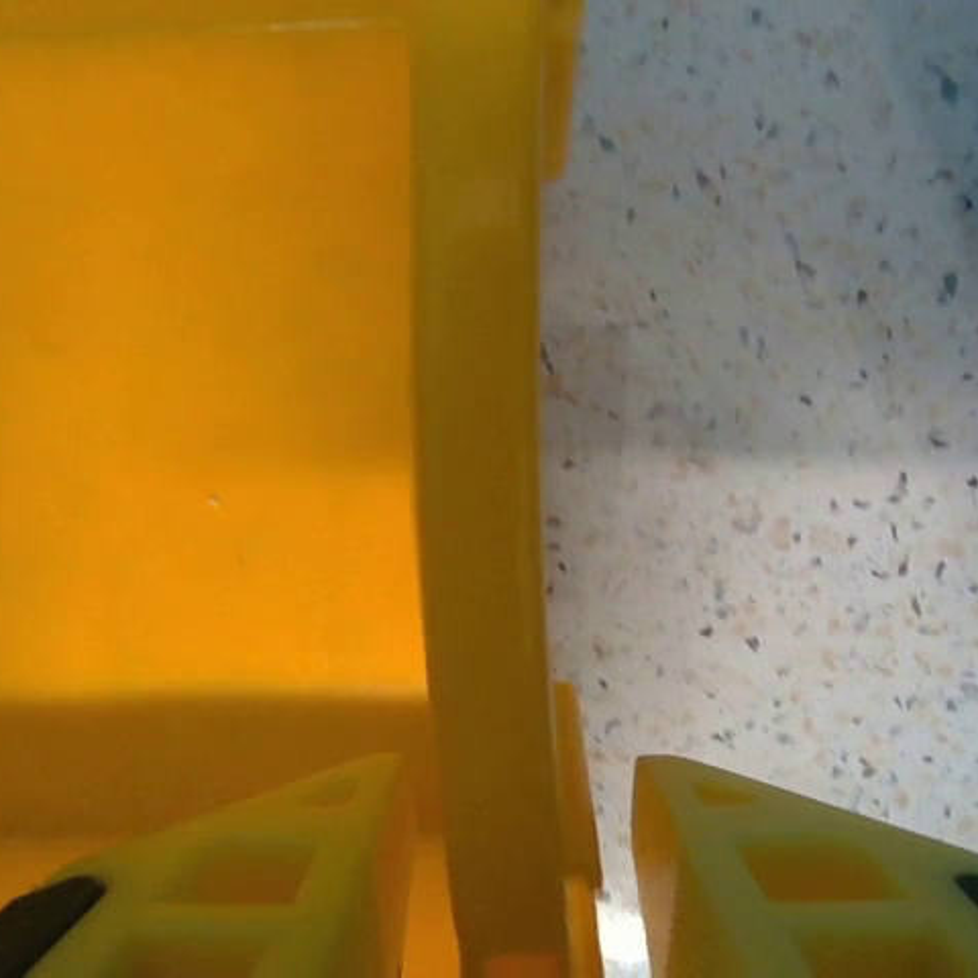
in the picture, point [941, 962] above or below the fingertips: below
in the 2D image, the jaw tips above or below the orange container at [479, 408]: below
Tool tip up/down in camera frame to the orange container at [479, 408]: up
